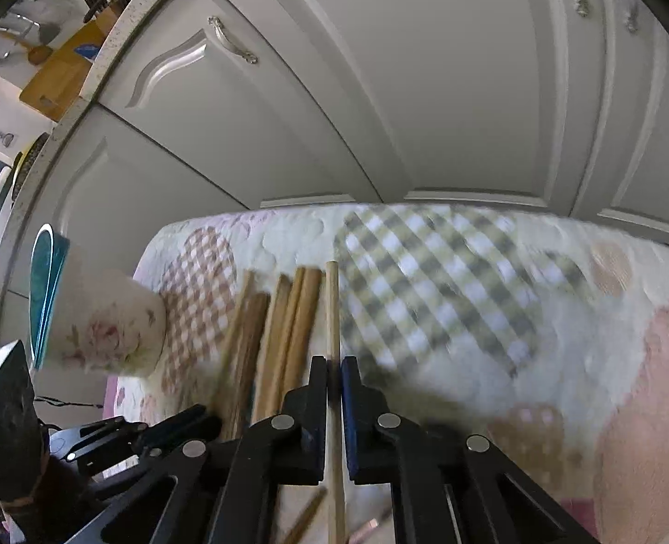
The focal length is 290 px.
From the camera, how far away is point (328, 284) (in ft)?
0.477

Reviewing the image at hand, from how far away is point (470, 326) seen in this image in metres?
0.111

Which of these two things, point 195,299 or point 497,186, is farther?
point 497,186

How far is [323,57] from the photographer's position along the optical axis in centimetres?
31.6

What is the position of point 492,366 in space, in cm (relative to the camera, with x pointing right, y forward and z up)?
(6.6, 10.0, -3.8)

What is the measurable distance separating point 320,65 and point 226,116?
0.774ft

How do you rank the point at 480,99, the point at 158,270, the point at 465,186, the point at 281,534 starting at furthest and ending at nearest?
the point at 465,186 > the point at 480,99 > the point at 158,270 > the point at 281,534

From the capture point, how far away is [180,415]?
0.481 ft

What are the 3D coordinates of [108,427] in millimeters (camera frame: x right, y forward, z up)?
(-156, 128, -104)

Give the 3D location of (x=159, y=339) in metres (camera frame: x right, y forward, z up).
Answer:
(-0.156, 0.213, -0.057)

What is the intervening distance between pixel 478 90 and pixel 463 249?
1.069 ft

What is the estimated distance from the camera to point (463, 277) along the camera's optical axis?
4.69 inches

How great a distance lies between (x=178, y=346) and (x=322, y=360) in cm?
15.1

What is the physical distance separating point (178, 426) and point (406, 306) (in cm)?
15.1

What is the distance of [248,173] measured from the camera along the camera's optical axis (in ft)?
2.232

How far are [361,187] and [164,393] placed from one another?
570mm

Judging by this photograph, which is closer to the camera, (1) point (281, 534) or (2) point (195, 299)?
(1) point (281, 534)

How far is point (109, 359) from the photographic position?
170 millimetres

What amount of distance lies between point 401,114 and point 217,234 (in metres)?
0.342

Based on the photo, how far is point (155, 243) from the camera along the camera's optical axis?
294mm

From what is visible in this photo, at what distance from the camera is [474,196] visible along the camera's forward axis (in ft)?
1.736

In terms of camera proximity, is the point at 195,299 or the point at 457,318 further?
the point at 195,299

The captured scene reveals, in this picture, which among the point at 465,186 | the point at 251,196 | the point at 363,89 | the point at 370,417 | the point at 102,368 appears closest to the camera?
the point at 370,417
